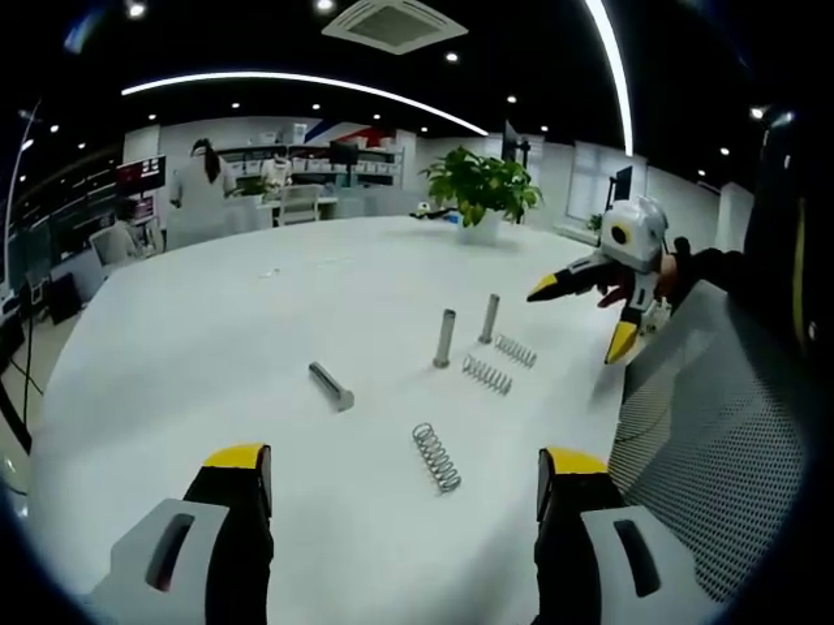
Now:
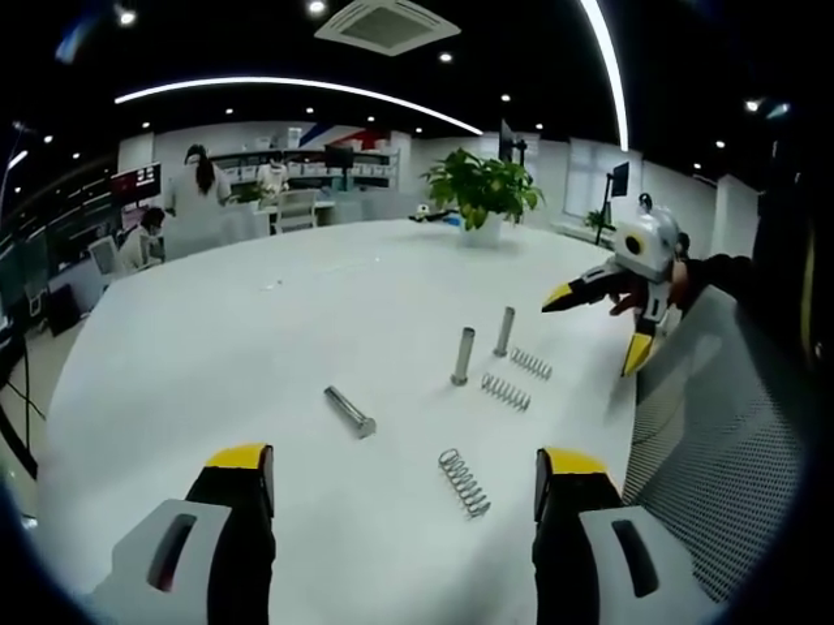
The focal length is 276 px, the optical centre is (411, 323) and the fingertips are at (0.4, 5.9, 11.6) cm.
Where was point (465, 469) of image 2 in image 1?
[438, 443]
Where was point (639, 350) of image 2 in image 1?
[623, 338]
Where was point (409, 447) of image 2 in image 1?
[386, 422]
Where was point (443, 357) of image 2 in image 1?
[427, 342]
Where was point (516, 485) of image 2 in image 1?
[492, 464]
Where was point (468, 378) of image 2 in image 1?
[450, 361]
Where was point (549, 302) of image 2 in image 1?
[534, 292]
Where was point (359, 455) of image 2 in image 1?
[337, 428]
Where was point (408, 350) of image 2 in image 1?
[393, 335]
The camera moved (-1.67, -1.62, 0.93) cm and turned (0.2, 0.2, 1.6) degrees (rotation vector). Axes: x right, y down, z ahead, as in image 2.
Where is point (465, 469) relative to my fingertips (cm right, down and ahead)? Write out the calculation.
Match in image 1: (438, 443)
Lens distortion: too large to triangulate
Depth ≈ 17.8 cm
Right of the camera ≈ 4.0 cm
Down from the camera ≈ 10.6 cm
Offset = (right, down, depth) - fingertips = (4.0, 10.6, 17.8) - (0.4, 5.9, 11.6) = (3.6, 4.7, 6.2) cm
Between the fingers? no
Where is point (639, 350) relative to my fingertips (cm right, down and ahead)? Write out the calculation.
Match in image 1: (623, 338)
Lens distortion: too large to triangulate
Depth ≈ 19.8 cm
Right of the camera ≈ 22.0 cm
Down from the camera ≈ 2.6 cm
Offset = (right, down, depth) - fingertips = (22.0, 2.6, 19.8) - (0.4, 5.9, 11.6) = (21.6, -3.3, 8.2) cm
Between the fingers? no
